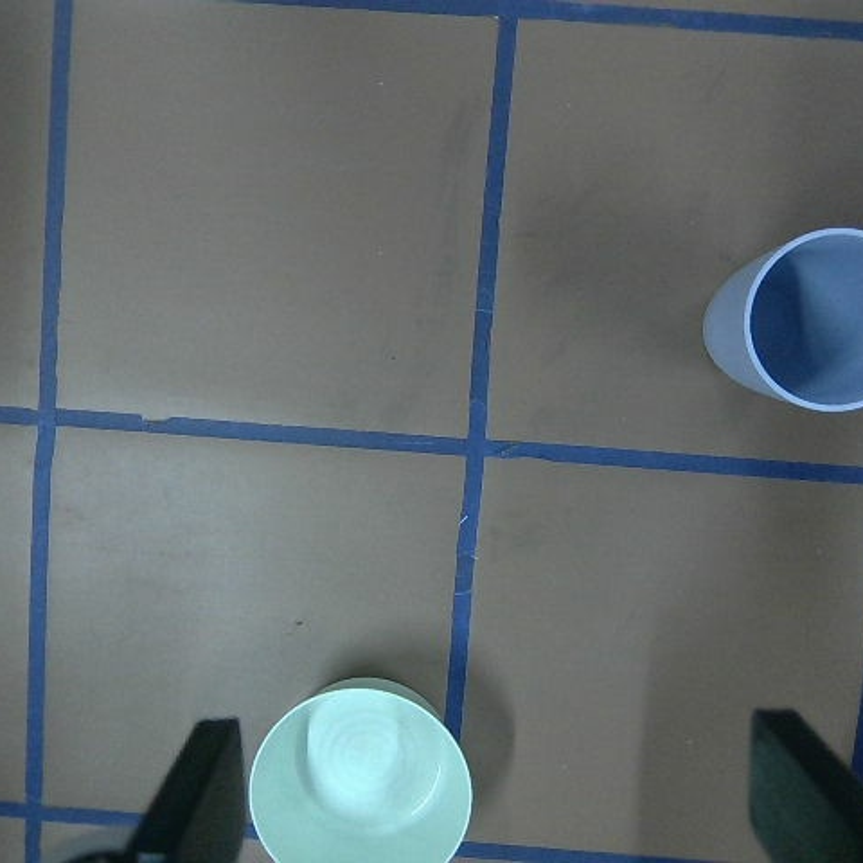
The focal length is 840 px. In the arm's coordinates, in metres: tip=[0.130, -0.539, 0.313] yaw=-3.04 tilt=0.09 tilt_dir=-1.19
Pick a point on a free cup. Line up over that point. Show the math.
Free cup: pixel (822, 324)
Spot straight below the gripper: (467, 517)
Gap right in the picture: about 0.187 m
Gap up in the picture: about 0.101 m
Picture right, in the arm's axes = (cos(yaw), sin(yaw)) = (cos(-3.04), sin(-3.04)) = (-0.995, -0.101)
Picture up, in the arm's axes = (-sin(yaw), cos(yaw)) = (0.101, -0.995)
Move = gap right * picture right + gap up * picture up = 0.187 * (-0.995, -0.101) + 0.101 * (0.101, -0.995) = (-0.176, -0.119) m
Goal = tip + move = (0.130, -0.539) + (-0.176, -0.119) = (-0.046, -0.658) m
Distance to move = sqrt((-0.176)^2 + (-0.119)^2) = 0.212 m
Already lined up (within 0.02 m)? 0.212 >= 0.02, so no
